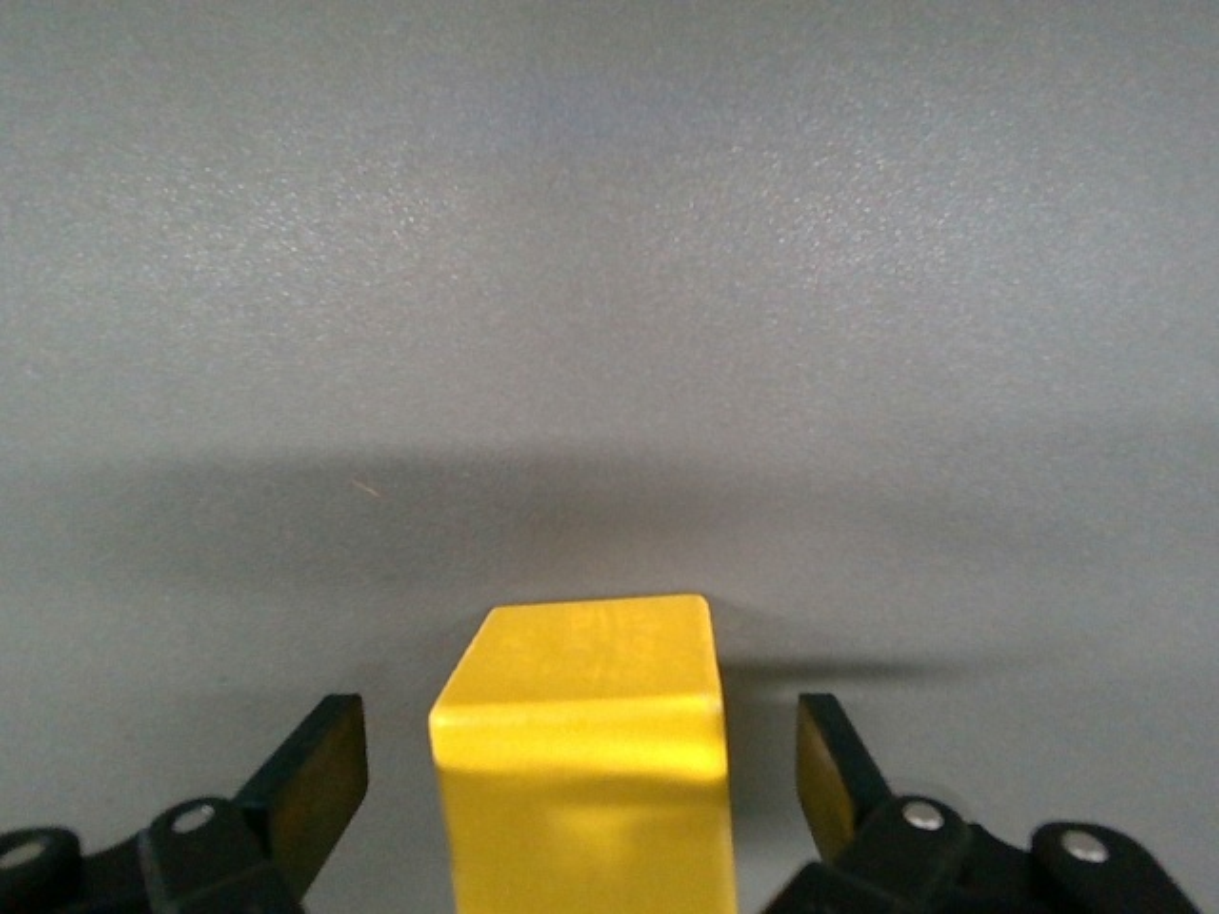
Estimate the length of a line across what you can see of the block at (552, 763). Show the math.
Real size ≈ 4.6 cm
Opposite edges: (439, 771), (725, 752)
Size in the image = √((725 - 439)² + (771 - 752)²) = 287 px
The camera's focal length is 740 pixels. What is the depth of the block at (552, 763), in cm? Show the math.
Distance = focal length × real size / size in the image = 740 × 4.6 / 287 = 11.9 cm
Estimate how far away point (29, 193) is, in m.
0.16
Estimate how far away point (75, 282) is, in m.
0.16
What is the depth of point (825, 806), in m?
0.12
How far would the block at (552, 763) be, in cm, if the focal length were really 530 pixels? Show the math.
Distance = focal length × real size / size in the image = 530 × 4.6 / 287 = 8.5 cm
